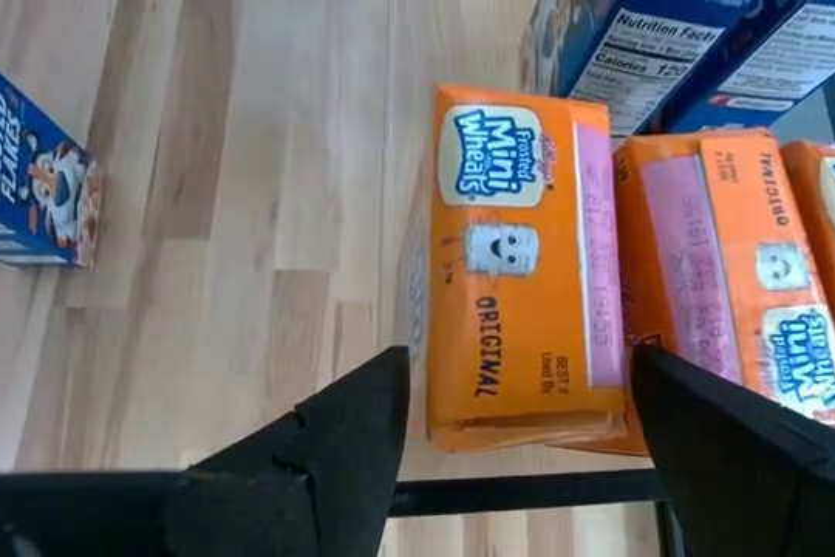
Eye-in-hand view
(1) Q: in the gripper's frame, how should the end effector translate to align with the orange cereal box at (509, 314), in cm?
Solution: Left by 0.5 centimetres and up by 1.6 centimetres
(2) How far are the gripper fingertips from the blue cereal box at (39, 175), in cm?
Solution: 31.2 centimetres
